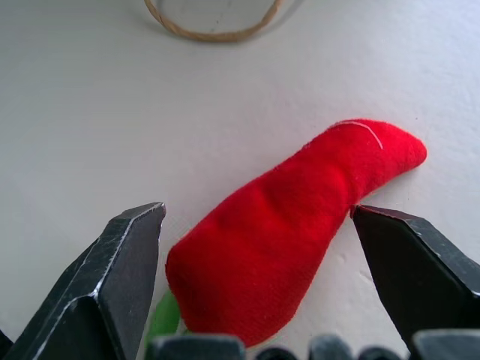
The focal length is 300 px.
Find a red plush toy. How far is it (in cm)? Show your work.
Pixel: (289, 224)
Edge pixels: (235, 190), (315, 274)
Apparent size = sqrt((315 - 235)^2 + (274 - 190)^2) = 116 px
True size ≈ 4.2 cm
Distance from the camera = focal length * true size / apparent size = 300 * 4.2 / 116 = 10.9 cm
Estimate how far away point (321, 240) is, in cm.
10.3
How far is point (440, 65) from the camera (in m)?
0.153
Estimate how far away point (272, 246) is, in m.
0.098
